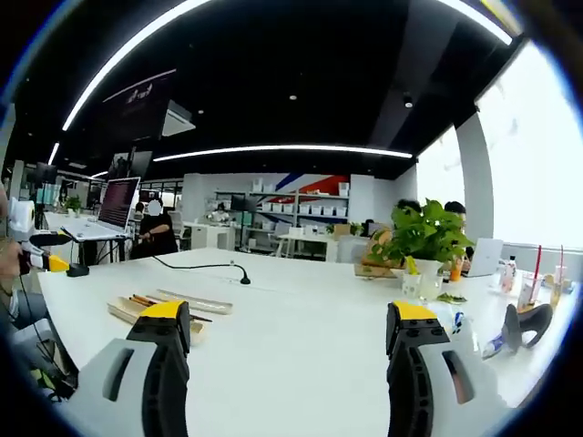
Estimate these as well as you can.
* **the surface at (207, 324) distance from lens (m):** 0.327
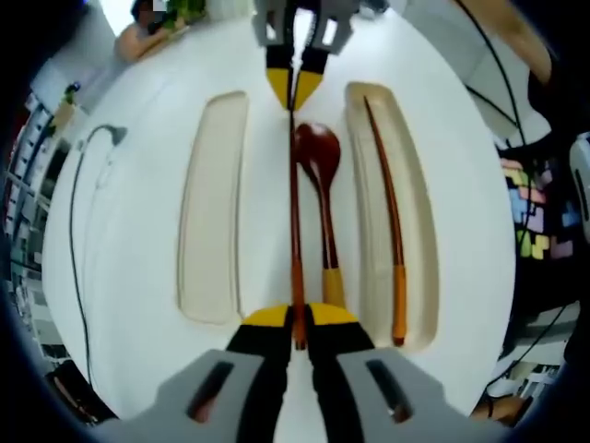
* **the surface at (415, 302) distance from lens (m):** 0.117
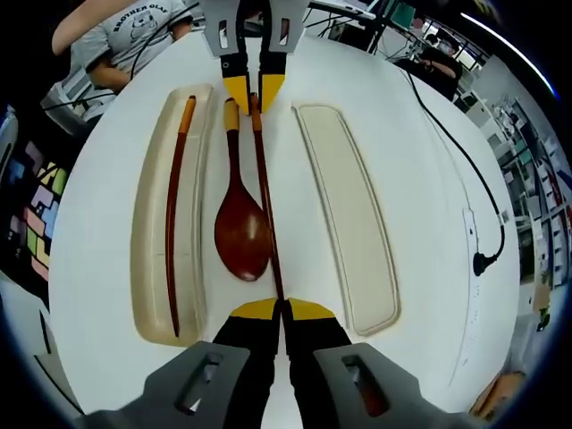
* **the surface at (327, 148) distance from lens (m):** 0.173
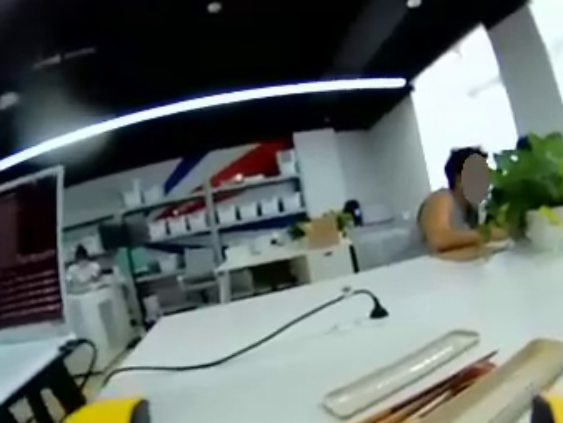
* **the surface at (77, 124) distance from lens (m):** 3.526
